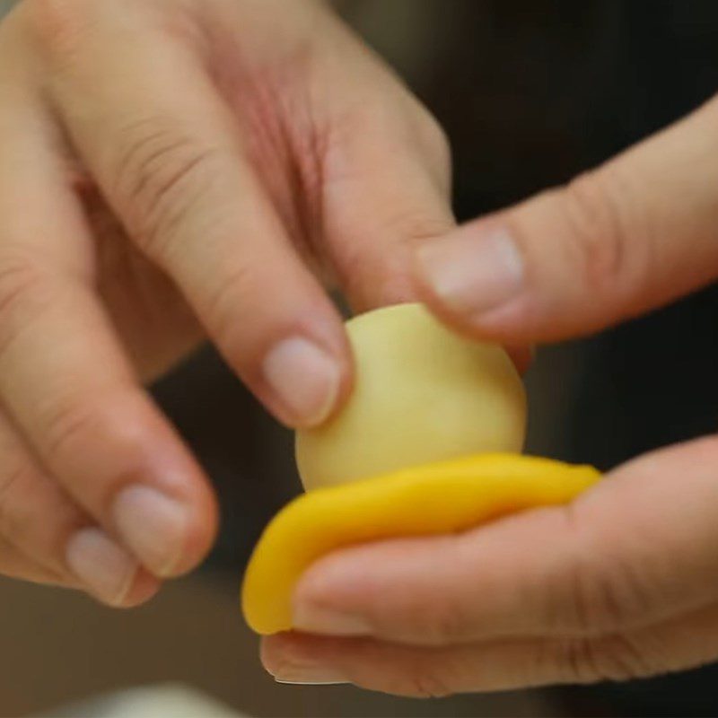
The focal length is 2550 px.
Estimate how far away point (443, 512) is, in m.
0.333
